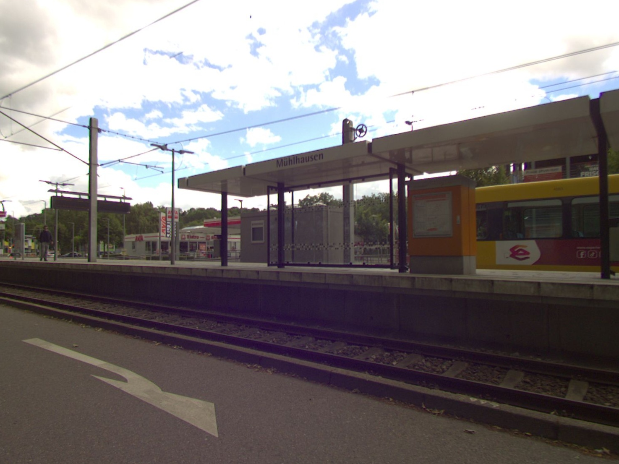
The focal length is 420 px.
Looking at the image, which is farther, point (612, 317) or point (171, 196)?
point (171, 196)

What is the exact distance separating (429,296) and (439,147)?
9.14 feet

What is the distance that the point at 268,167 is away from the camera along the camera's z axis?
33.3ft

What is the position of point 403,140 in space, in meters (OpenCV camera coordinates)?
(1.74, -1.69, 8.17)

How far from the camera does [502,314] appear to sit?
23.4 feet

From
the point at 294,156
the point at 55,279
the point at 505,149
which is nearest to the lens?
the point at 505,149

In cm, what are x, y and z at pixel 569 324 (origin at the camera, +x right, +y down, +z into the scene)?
(383, 133, 663)

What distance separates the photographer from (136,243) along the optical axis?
243ft

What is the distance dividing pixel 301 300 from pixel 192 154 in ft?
28.7

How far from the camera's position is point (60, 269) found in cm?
1534

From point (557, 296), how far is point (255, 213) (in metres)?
15.8

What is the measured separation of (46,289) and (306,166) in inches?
557

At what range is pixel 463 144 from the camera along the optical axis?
26.6 feet

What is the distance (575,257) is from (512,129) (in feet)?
22.7

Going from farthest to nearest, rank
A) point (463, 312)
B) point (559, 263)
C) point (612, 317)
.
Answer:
1. point (559, 263)
2. point (463, 312)
3. point (612, 317)

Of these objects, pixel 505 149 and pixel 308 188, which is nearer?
pixel 505 149

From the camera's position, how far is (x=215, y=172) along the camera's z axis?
11317 millimetres

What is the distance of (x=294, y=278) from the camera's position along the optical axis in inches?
344

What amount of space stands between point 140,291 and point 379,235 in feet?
102

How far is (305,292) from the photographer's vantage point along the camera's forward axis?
9342mm

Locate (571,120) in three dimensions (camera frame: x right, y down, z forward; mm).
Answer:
(3964, -1659, 6865)

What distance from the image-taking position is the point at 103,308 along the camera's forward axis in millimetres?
11419

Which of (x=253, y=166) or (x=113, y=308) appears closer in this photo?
(x=253, y=166)
